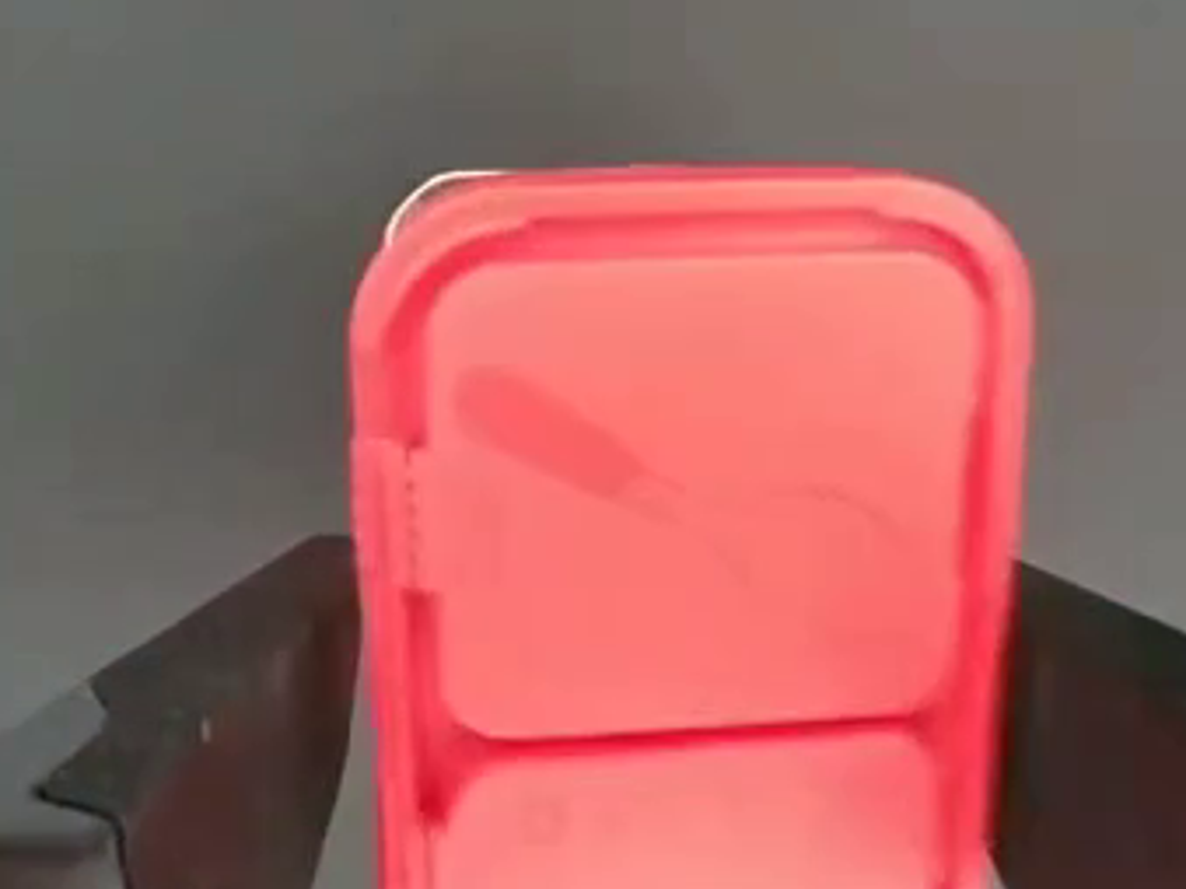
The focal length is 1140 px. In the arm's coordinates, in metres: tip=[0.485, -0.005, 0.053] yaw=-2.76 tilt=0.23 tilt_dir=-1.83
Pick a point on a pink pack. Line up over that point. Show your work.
Pink pack: pixel (676, 554)
Spot straight below the gripper: (636, 575)
Gap right in the picture ≈ -0.004 m
Gap up in the picture ≈ 0.012 m
Picture right, in the arm's axes = (cos(yaw), sin(yaw)) = (cos(-2.76), sin(-2.76)) = (-0.928, -0.372)
Picture up, in the arm's axes = (-sin(yaw), cos(yaw)) = (0.372, -0.928)
Move = gap right × picture right + gap up × picture up = -0.004 × (-0.928, -0.372) + 0.012 × (0.372, -0.928) = (0.008, -0.010) m
New position = tip + move = (0.485, -0.005) + (0.008, -0.010) = (0.493, -0.015) m
Length of the move = √(0.008² + (-0.010)²) = 0.013 m
Lined up already (within 0.02 m)? 0.013 < 0.02, so yes
